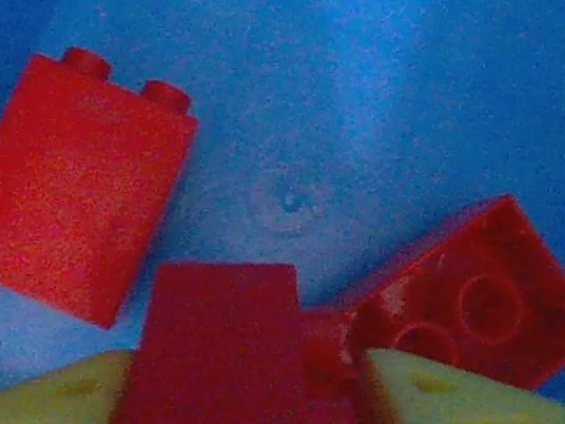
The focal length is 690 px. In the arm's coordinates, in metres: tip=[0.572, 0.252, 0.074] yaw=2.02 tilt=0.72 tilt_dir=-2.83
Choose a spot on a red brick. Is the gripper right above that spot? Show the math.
Red brick: pixel (204, 334)
Where the gripper would land: (251, 384)
Offset right in the image ≈ -0.008 m
Offset up in the image ≈ 0.007 m
Image right, in the arm's axes = (cos(yaw), sin(yaw)) = (cos(2.02), sin(2.02)) = (-0.434, 0.901)
Image up, in the arm's axes = (-sin(yaw), cos(yaw)) = (-0.901, -0.434)
Move = offset right × image right + offset up × image up = -0.008 × (-0.434, 0.901) + 0.007 × (-0.901, -0.434) = (-0.003, -0.010) m
Target = tip + move = (0.572, 0.252) + (-0.003, -0.010) = (0.569, 0.242) m
Distance to move = √((-0.003)² + (-0.010)²) = 0.010 m
Lined up (within 0.02 m)? 0.010 < 0.02, so yes
